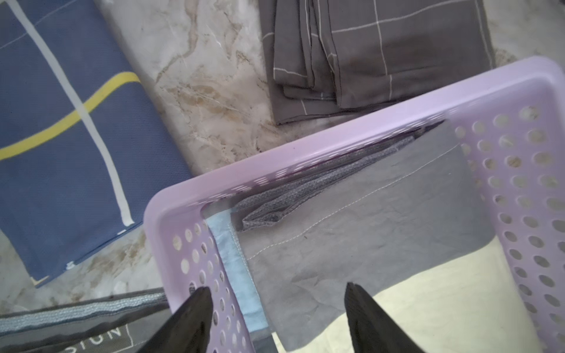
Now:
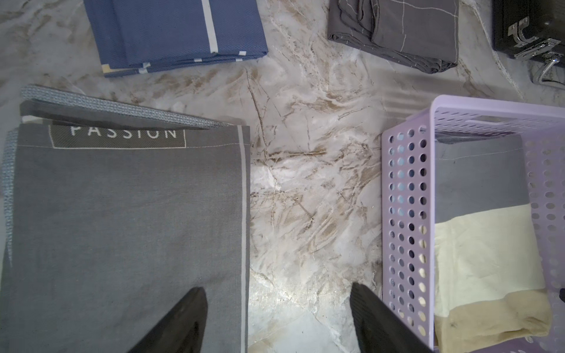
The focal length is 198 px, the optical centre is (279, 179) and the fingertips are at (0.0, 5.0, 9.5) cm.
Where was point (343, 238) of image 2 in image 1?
out of view
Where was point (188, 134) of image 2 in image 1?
[132, 329]
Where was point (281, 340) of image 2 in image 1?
out of view
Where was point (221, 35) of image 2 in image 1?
[133, 200]
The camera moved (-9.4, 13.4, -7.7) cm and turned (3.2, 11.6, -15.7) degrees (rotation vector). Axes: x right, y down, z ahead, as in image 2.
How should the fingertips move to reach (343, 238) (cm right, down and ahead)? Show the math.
In image 1: out of view, so can't triangulate
Depth by eye ≈ 26.6 cm
Right of the camera ≈ 8.6 cm
Down from the camera ≈ 7.5 cm
From the fingertips = (right, down, depth) - fingertips = (8.6, 7.5, 26.6) - (0.0, 5.0, 9.5) = (8.6, 2.5, 17.1) cm
Between the fingers? no
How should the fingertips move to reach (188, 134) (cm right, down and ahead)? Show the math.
In image 1: (132, 329)
Lens distortion: small
With the camera's turn undone = (132, 329) rotated by (-3.2, -11.6, 15.7) degrees = (-4, 320)
Shift in x = -4 - 188 = -192 px
Pixels from centre = -4 - 279 = -283 px
Depth = (focal length × move right - pixels from centre × move ahead) / shift = (198 × (-9.4) - (-283) × (-7.7)) / (-192) = (-1861.2 - 2179.1) / (-192) = -4040.3 / (-192) = 21.0 cm
Right of the camera ≈ -9.7 cm
Down from the camera ≈ -4.4 cm
From the fingertips = (right, down, depth) - fingertips = (-9.7, -4.4, 21.0) - (0.0, 5.0, 9.5) = (-9.7, -9.4, 11.5) cm
Between the fingers? no
